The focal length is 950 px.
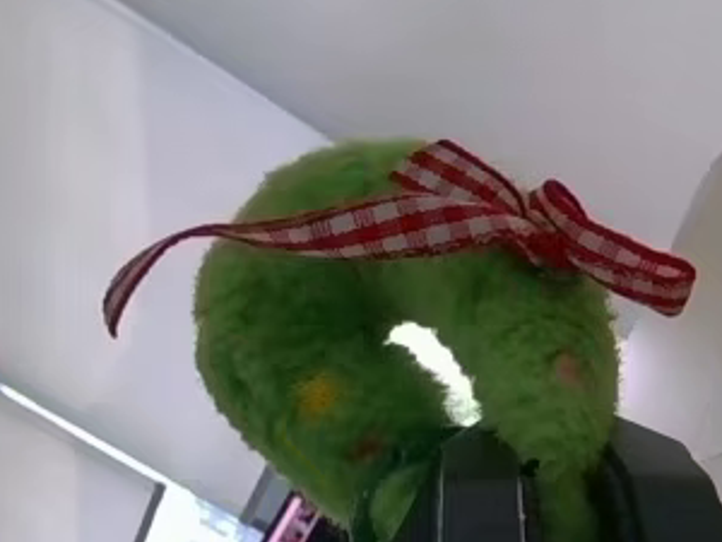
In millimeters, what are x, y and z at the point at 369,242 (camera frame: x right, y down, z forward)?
(1, -3, 98)

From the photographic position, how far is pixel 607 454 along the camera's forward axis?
0.277 ft

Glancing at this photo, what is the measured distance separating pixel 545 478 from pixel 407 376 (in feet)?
0.087

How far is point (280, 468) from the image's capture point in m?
0.110

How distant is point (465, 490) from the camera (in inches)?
2.95

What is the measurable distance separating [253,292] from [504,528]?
48 mm

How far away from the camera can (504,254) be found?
96 mm

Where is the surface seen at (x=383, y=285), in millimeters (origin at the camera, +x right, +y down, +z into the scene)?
(3, 2, 109)

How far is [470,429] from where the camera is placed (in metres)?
0.092

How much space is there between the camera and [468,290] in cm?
9.8

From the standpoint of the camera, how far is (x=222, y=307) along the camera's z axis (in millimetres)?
110

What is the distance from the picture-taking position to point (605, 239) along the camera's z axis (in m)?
0.090

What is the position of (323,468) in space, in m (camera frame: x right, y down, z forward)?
(-0.004, 0.022, 0.105)

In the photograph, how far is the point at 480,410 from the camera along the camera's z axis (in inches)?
3.71
